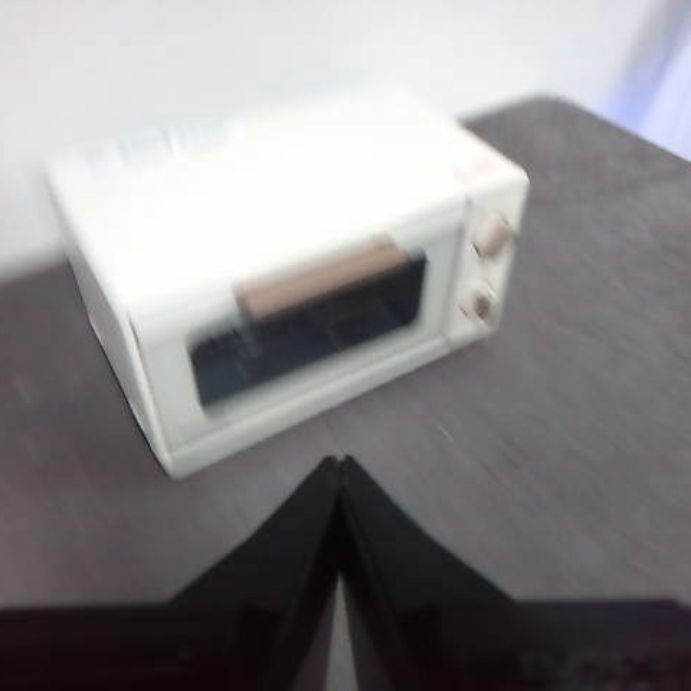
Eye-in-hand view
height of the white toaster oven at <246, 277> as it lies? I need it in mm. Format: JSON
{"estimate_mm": 209}
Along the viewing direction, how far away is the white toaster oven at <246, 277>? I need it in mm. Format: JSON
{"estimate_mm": 470}
